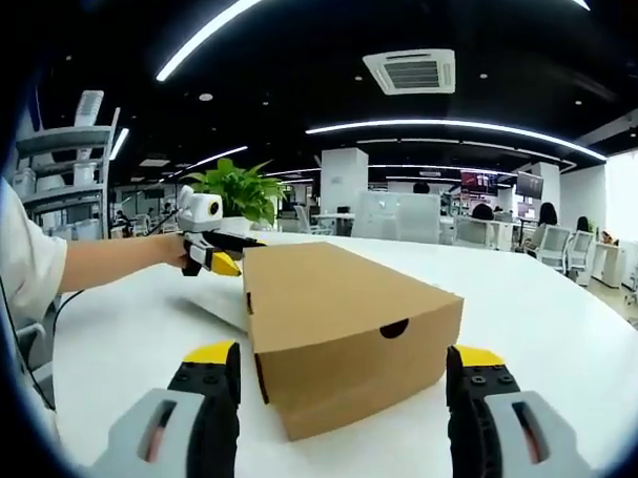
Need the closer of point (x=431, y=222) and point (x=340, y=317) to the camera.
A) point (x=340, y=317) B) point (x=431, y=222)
A
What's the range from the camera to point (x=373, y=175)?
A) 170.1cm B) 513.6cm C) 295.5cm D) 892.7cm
B
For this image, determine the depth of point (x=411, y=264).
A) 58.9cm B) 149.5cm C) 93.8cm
A
